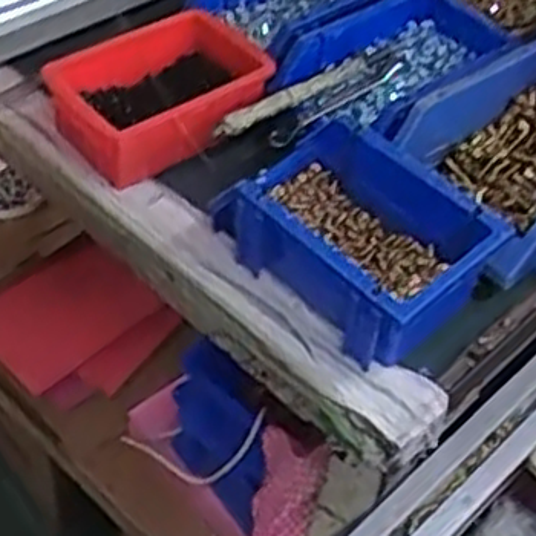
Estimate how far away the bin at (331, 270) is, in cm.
62.9
